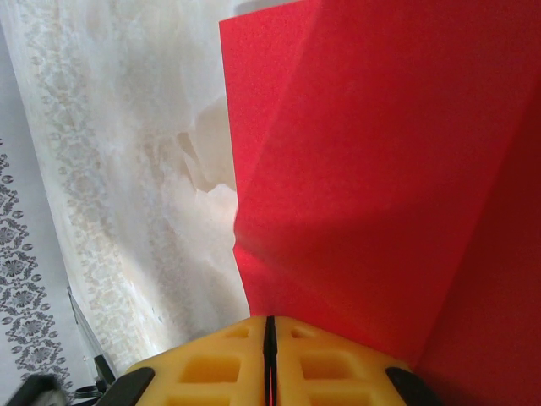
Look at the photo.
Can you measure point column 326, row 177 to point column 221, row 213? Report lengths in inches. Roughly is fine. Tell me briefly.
That's roughly 2 inches.

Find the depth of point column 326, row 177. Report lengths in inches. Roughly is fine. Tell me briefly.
Point column 326, row 177 sits about 3 inches away.

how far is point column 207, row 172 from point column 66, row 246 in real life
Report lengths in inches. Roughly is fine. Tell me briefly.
Close to 18 inches.

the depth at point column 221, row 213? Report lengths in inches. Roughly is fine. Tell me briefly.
4 inches.

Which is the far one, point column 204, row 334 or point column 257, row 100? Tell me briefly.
Point column 204, row 334 is the more distant one.

